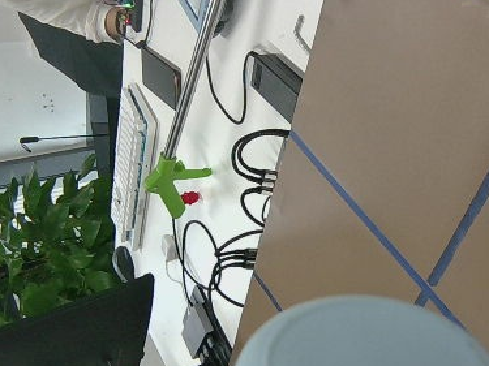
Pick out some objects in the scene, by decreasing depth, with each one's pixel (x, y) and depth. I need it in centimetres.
white keyboard: [136, 141], 123.6 cm
black smartphone: [162, 77], 110.3 cm
green plastic part: [161, 181], 97.9 cm
black power adapter: [271, 76], 75.9 cm

